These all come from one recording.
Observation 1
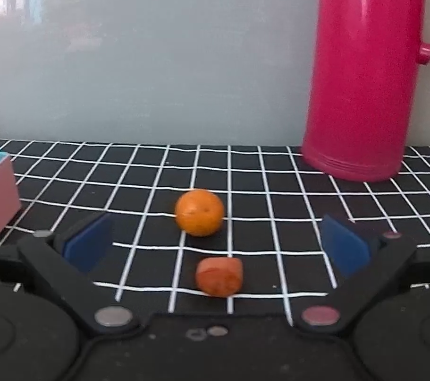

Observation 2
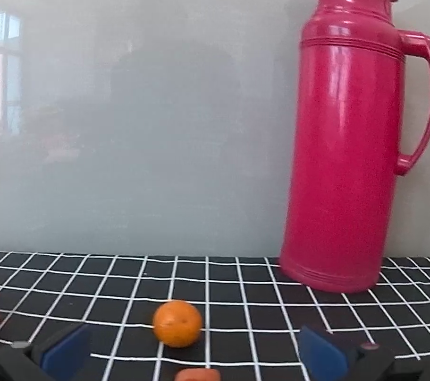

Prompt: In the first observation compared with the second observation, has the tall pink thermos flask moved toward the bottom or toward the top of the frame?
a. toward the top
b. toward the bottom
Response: a. toward the top

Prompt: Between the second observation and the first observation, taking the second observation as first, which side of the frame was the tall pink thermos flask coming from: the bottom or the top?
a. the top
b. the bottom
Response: b. the bottom

